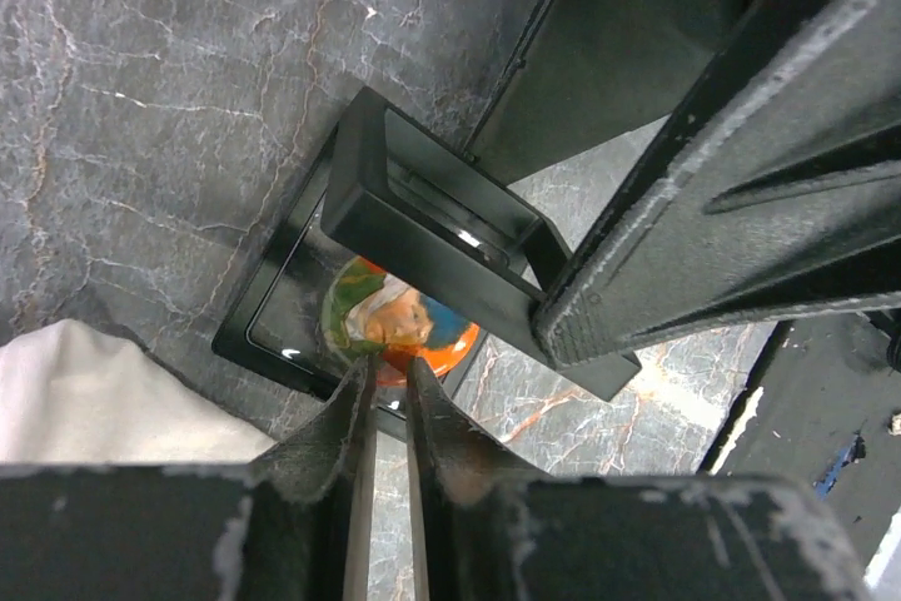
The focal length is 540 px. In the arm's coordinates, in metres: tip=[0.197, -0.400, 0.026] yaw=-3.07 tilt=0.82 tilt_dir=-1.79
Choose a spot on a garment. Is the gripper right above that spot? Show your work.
Garment: at (64, 400)
Where the gripper would land: (377, 358)
Error right in the image: about -0.081 m
Error up in the image: about -0.002 m
Image right, in the arm's axes = (cos(yaw), sin(yaw)) = (cos(-3.07), sin(-3.07)) = (-0.997, -0.072)
Image up, in the arm's axes = (-sin(yaw), cos(yaw)) = (0.072, -0.997)
Move = error right * image right + error up * image up = -0.081 * (-0.997, -0.072) + (-0.002) * (0.072, -0.997) = (0.081, 0.008) m
New position = tip + move = (0.197, -0.400) + (0.081, 0.008) = (0.278, -0.392) m
Distance to move = sqrt(0.081^2 + 0.008^2) = 0.081 m
Lined up (within 0.02 m)? 0.081 >= 0.02, so no
